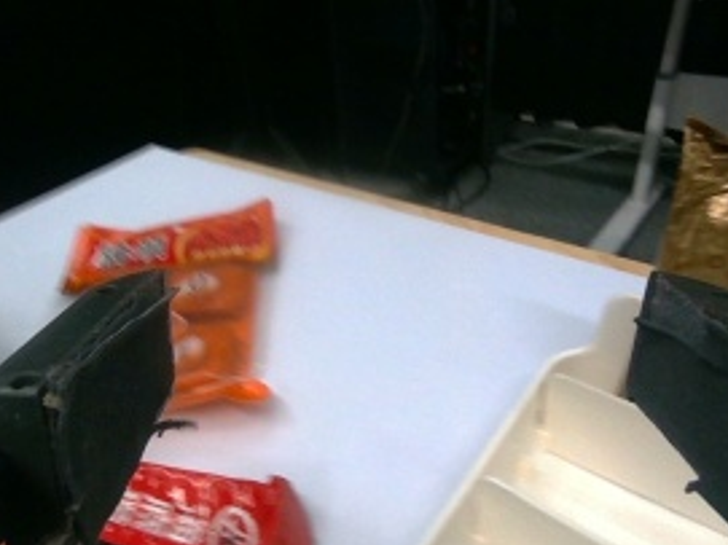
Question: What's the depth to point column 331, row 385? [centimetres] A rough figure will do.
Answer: Point column 331, row 385 sits 38 cm from the camera.

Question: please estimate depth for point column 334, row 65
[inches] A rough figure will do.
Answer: The estimated depth of point column 334, row 65 from the camera is 61 in.

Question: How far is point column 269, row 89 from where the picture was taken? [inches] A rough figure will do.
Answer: In camera coordinates, point column 269, row 89 has a depth of 66 in.

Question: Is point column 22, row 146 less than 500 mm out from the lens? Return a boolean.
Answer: false

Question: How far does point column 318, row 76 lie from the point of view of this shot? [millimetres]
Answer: The depth of point column 318, row 76 is 1583 mm.

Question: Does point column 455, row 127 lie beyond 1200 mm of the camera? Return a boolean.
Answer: true

